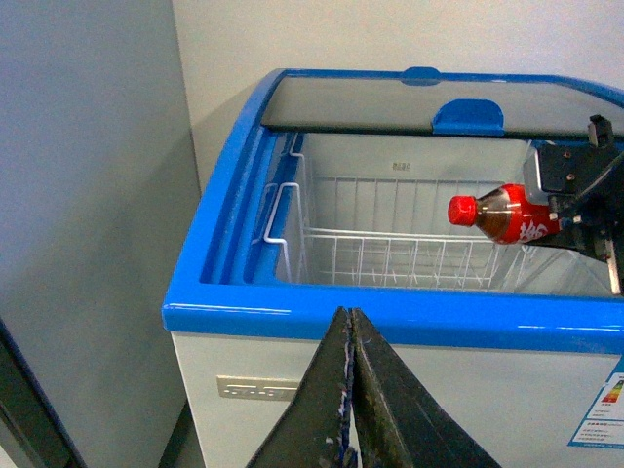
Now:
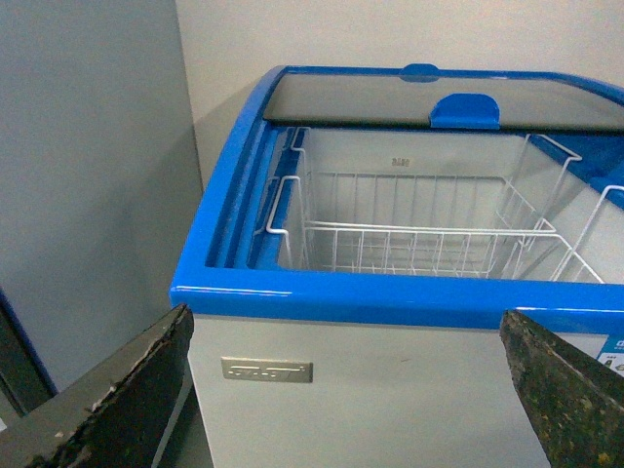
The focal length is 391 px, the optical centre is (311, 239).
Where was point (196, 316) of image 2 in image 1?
[191, 334]
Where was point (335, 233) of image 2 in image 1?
[335, 241]
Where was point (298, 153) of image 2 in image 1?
[297, 159]
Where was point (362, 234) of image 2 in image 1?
[362, 242]
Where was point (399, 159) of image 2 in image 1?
[399, 163]
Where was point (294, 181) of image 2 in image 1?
[293, 188]
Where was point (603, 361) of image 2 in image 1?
[614, 382]
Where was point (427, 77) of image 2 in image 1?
[428, 80]
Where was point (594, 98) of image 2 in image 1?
[599, 103]
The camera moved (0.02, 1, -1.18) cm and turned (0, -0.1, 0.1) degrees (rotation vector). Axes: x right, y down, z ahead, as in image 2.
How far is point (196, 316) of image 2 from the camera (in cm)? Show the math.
Match in image 1: (191, 334)
Lens distortion: small
Corrected for the turn = (191, 334) rotated by (0, 0.1, -0.1) degrees = (192, 334)
Parallax in y = 334 - 316 = 18 px
Pixels from centre = 334 - 239 = 95 px
Depth = (focal length · move down - pixels from centre · move ahead) / parallax = (391 · 1 - 95 · (-1.18)) / 18 = (391 - (-112.1)) / 18 = 503.1 / 18 = 28.0 cm
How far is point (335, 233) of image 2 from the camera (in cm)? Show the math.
Match in image 1: (335, 241)
Lens distortion: small
Corrected for the turn = (335, 241) rotated by (0, 0.1, -0.1) degrees = (336, 241)
Parallax in y = 241 - 233 = 8 px, too small to triangulate
Depth by eye ≈ 60.8 cm
